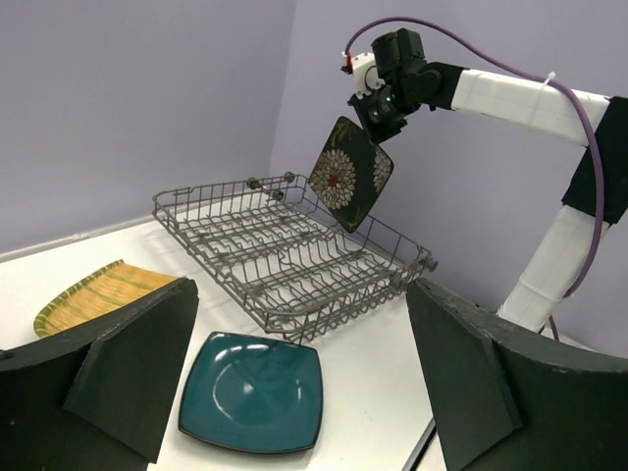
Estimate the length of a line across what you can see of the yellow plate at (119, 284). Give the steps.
Real size: about 18.8 cm
Edges: (33, 326), (145, 270)
Size in the image = sqrt((145 - 33)^2 + (326 - 270)^2) = 125 px
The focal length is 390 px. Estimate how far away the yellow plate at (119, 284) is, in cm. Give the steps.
Depth = focal length * real size / size in the image = 390 * 18.8 / 125 = 58.7 cm
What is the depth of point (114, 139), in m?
0.747
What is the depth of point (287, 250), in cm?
87.4
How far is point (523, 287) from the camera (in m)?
0.514
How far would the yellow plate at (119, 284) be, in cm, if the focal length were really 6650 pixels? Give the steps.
Depth = focal length * real size / size in the image = 6650 * 18.8 / 125 = 1000.2 cm
